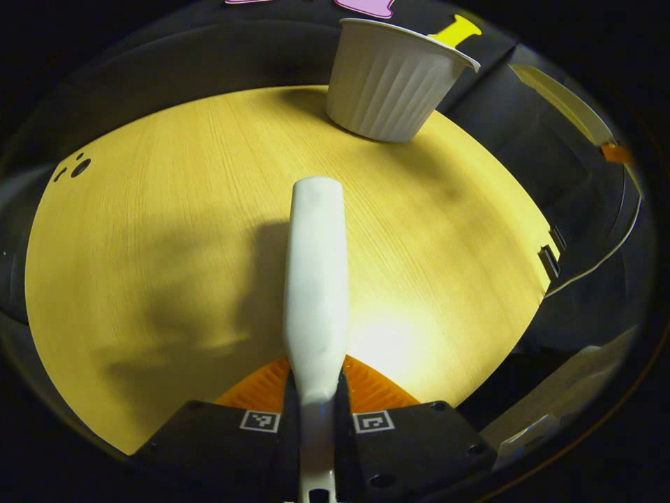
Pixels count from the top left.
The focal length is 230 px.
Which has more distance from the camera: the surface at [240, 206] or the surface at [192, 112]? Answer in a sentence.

Between the surface at [192, 112] and the surface at [240, 206], the more distant from the lens is the surface at [192, 112].

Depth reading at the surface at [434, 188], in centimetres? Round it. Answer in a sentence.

The surface at [434, 188] has a depth from the camera of 30 cm.

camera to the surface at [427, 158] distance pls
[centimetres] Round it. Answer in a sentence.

From the viewpoint of this photo, the surface at [427, 158] is 34 cm away.

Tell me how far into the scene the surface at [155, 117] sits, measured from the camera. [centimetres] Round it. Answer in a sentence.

The surface at [155, 117] appears at a camera distance of 24 cm.

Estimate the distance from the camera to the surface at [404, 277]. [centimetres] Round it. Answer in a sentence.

The estimated depth of the surface at [404, 277] from the camera is 23 cm.

